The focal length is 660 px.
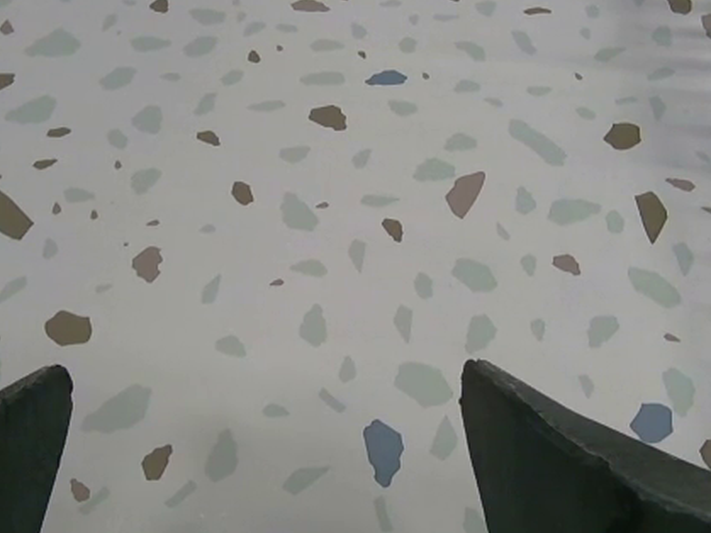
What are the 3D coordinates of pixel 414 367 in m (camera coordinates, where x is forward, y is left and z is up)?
(0.233, -0.020, -0.035)

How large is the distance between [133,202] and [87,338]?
6.6 centimetres

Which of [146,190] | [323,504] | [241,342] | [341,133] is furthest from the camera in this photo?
[341,133]

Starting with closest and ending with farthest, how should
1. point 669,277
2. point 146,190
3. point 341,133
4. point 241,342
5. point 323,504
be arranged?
point 323,504 < point 241,342 < point 669,277 < point 146,190 < point 341,133

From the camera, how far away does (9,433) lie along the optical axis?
11.1 cm

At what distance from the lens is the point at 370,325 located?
242 mm

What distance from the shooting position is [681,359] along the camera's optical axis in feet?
0.78

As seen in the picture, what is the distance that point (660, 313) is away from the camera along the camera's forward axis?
0.25 metres

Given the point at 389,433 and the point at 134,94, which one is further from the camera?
the point at 134,94

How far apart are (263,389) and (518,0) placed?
0.840ft

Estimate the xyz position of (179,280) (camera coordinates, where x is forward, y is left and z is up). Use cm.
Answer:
(25.1, 6.8, -0.6)

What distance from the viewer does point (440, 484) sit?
20.9 cm

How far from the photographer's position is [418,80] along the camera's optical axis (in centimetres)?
32.1

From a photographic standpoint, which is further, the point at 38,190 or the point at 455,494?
the point at 38,190

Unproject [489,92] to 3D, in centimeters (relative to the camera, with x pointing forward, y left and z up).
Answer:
(31.7, -6.3, 8.2)

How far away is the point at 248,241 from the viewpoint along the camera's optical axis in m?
0.26

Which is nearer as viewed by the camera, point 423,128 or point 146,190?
point 146,190

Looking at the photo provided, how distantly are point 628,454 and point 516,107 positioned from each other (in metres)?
0.24

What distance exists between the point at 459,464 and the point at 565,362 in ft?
0.18

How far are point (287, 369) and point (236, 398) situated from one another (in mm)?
20

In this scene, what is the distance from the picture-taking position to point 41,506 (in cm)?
12.6

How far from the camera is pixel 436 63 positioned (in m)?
0.33

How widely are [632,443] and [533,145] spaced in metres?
0.21
